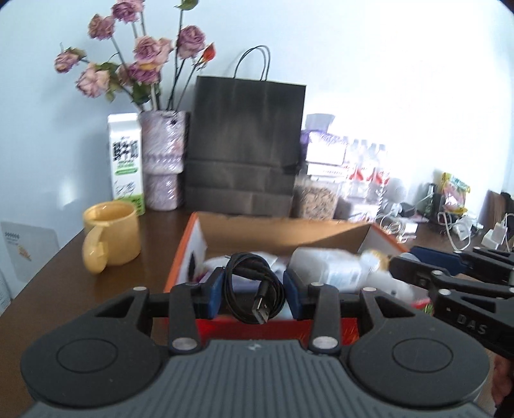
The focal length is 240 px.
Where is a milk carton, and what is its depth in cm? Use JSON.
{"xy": [127, 160], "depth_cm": 45.9}
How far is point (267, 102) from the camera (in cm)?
49.8
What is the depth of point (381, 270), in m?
0.288
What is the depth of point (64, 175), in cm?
60.2
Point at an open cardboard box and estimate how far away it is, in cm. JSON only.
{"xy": [283, 230], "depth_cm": 40.4}
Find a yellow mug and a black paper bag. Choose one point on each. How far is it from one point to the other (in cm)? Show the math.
Yellow mug: pixel (112, 238), depth ≈ 30.9 cm
Black paper bag: pixel (243, 144), depth ≈ 52.9 cm
Offset in the image plane ≈ 26.7 cm
Depth offset = 52.9 - 30.9 = 22.0 cm
Straight-line distance = sqrt(offset in the image plane^2 + depth offset^2) = sqrt(26.7^2 + 22.0^2) = 34.6 cm
